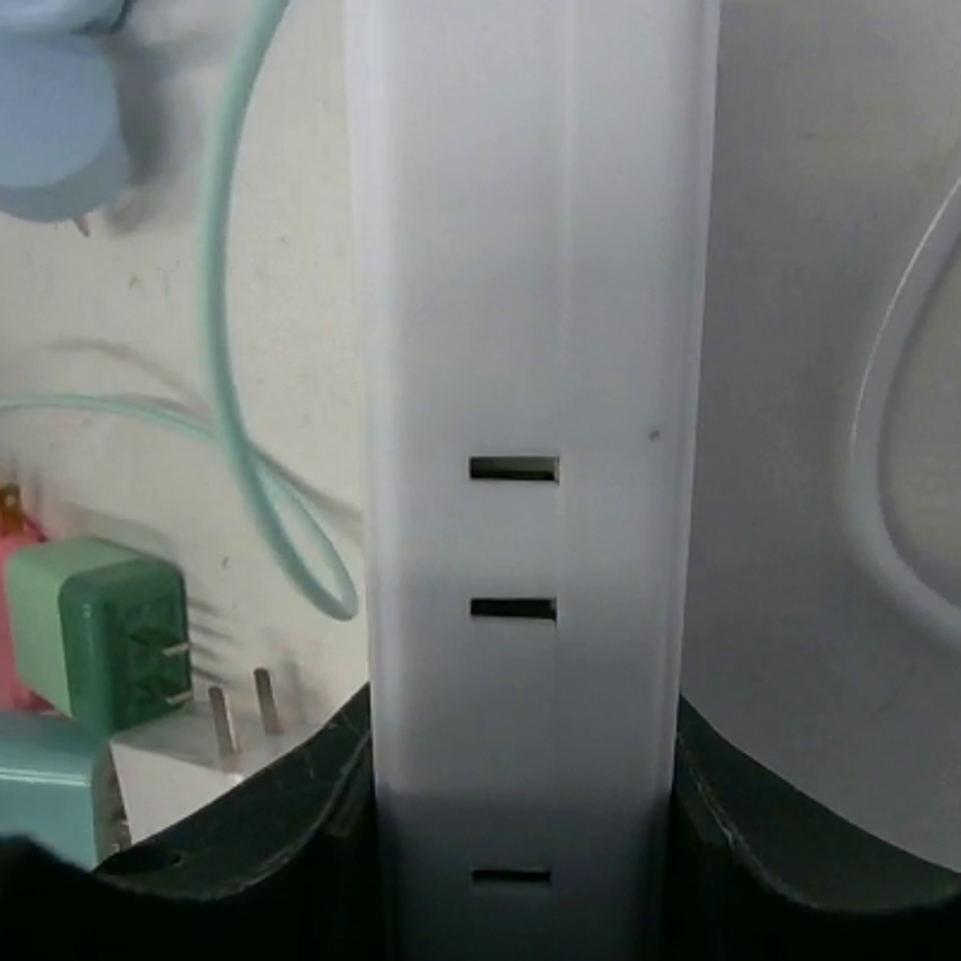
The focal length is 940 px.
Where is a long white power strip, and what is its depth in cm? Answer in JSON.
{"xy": [531, 120], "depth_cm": 7.2}
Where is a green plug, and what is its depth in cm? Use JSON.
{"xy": [96, 610], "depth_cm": 22.5}
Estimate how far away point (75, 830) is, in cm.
24.9
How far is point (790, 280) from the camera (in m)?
0.135
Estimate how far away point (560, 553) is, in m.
0.082
